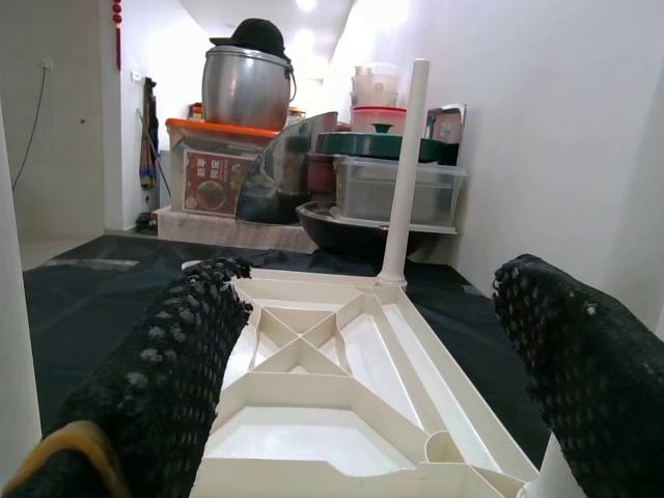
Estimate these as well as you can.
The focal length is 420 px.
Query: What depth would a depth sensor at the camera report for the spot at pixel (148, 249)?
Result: 85.4 centimetres
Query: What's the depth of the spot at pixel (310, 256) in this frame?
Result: 90.7 centimetres
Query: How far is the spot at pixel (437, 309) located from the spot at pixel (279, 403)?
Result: 36.8 centimetres
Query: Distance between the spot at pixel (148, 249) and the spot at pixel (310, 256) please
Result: 33.3 centimetres
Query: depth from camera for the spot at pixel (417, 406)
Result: 37.9 centimetres
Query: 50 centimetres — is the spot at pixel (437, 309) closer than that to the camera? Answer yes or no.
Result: no
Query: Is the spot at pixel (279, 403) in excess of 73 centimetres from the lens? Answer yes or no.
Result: no
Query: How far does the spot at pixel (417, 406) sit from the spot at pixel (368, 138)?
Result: 64.6 centimetres
